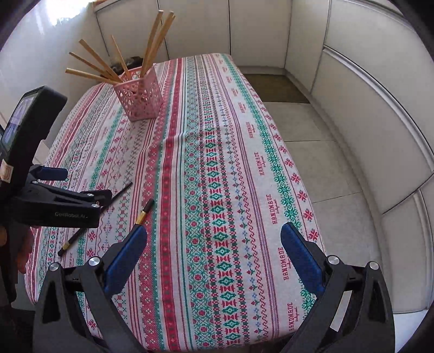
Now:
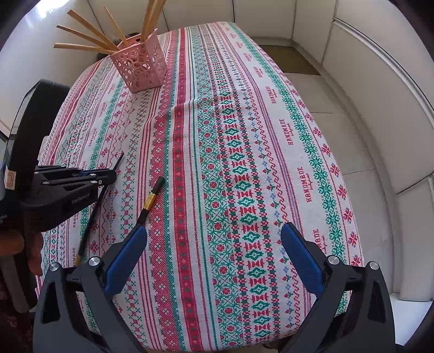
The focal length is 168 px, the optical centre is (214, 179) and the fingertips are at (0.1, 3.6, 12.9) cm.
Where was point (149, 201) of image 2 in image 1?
[140, 218]
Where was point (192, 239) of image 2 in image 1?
[173, 251]
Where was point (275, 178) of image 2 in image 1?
[245, 203]
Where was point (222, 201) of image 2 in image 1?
[199, 221]
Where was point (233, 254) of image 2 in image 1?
[206, 265]
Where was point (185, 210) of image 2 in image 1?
[169, 227]
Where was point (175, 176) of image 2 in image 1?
[163, 199]
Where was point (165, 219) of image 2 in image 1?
[153, 233]
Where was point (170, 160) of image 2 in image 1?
[159, 186]
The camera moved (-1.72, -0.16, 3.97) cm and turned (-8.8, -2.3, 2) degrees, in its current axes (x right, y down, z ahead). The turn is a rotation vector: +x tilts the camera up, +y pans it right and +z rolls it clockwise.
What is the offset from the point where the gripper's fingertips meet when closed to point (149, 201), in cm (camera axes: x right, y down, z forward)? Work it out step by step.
Match in image 1: (140, 218)
Lens distortion: small
Without the rotation = (140, 218) rotated by (8.8, 2.3, -2) degrees = (150, 193)
Shift in y = 193 − 201 = -8 px, too small to triangulate
Estimated depth ≈ 17.7 cm
Right of the camera ≈ -7.3 cm
Down from the camera ≈ 2.4 cm
Offset = (right, down, depth) − fingertips = (-7.3, 2.4, 17.7) − (0.1, 3.6, 12.9) = (-7.4, -1.2, 4.8) cm
Between the fingers? no
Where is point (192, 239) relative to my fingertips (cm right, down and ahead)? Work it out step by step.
Match in image 1: (173, 251)
Lens distortion: too large to triangulate
Estimated depth ≈ 16.1 cm
Right of the camera ≈ -2.2 cm
Down from the camera ≈ 6.1 cm
Offset = (right, down, depth) − fingertips = (-2.2, 6.1, 16.1) − (0.1, 3.6, 12.9) = (-2.3, 2.5, 3.2) cm
Between the fingers? no
